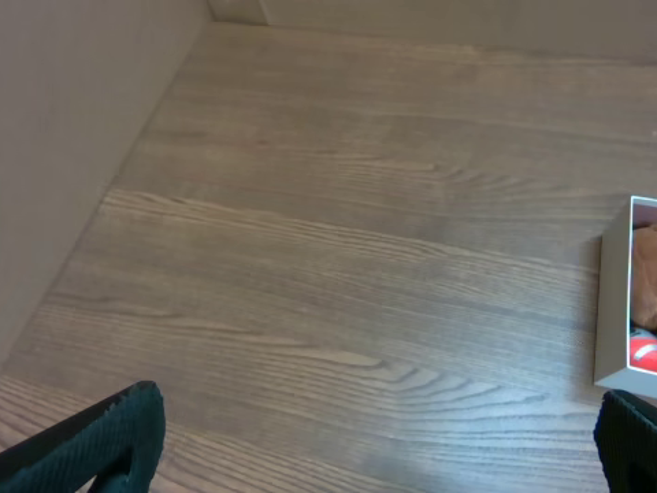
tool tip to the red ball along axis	27.8 centimeters.
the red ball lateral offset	26.3 centimeters right.
